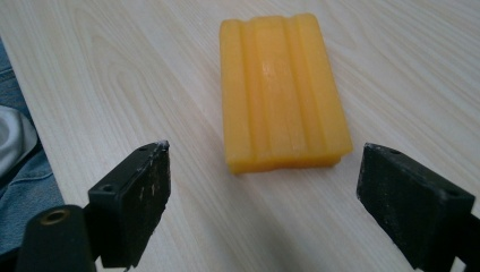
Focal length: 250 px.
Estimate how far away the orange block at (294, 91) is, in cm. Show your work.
Physical span ≈ 7.0 cm
Edge pixels: (222, 97), (335, 88)
Span in the image = √((335 − 222)² + (97 − 88)²) = 113 px
Depth = focal length × physical span ÷ span in the image = 250 × 7.0 ÷ 113 = 15.5 cm
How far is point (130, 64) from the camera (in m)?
0.202
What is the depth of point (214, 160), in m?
0.167
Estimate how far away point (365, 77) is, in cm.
19.2
